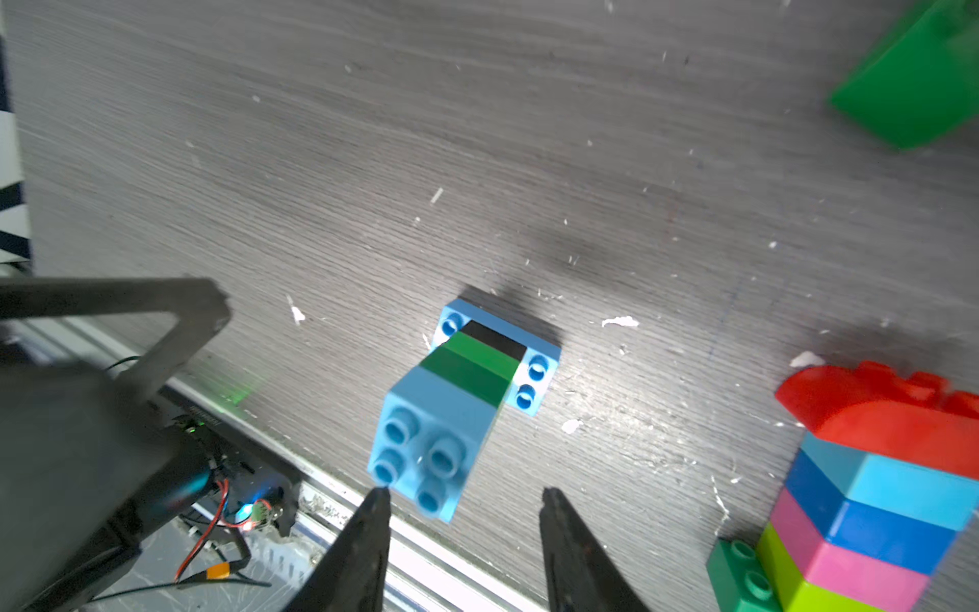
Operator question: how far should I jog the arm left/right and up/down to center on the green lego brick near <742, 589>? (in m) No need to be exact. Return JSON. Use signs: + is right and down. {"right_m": 0.12, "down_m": 0.08}
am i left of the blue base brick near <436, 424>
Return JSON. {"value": false}
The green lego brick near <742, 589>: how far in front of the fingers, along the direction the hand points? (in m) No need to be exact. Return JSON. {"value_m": 0.02}
